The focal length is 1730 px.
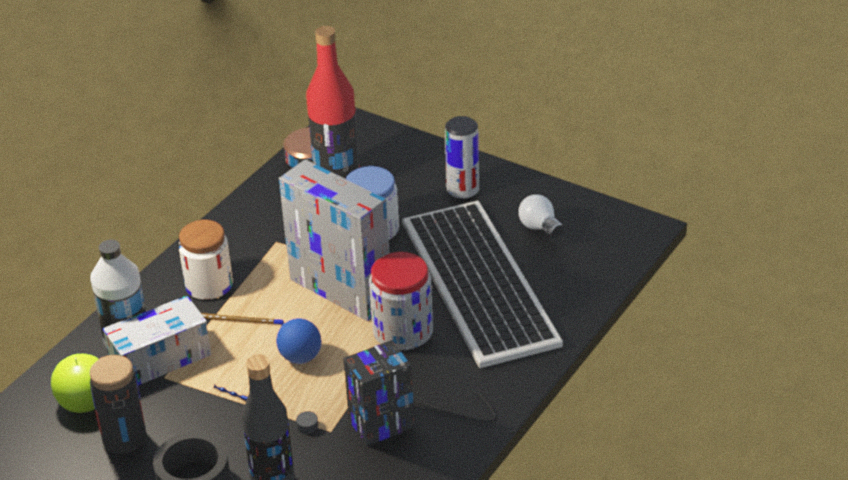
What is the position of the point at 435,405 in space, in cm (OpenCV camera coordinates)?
(1.6, 23.5, 246.6)

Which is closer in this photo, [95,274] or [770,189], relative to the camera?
[95,274]

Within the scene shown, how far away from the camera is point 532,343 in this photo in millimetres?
2538

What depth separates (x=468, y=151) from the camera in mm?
2769

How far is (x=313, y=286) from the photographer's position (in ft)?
8.71

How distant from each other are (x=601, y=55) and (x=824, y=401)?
132.0 cm

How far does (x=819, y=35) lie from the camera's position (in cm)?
450.5

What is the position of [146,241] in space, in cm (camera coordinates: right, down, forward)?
(-63.0, 0.3, 393.7)

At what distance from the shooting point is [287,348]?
2502 mm

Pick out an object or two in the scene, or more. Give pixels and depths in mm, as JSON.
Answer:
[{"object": "ball", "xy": [298, 341], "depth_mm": 2497}, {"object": "cap", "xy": [307, 422], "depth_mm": 2427}]

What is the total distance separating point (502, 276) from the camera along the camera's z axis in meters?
2.65

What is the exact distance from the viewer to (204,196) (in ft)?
13.32

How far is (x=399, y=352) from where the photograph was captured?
237.7cm

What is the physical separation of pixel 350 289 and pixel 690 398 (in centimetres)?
113.6

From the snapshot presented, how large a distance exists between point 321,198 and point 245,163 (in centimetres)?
166.4

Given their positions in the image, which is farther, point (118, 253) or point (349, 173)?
point (349, 173)

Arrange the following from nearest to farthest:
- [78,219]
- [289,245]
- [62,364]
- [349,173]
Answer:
[62,364] → [289,245] → [349,173] → [78,219]

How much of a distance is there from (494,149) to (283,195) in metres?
1.64
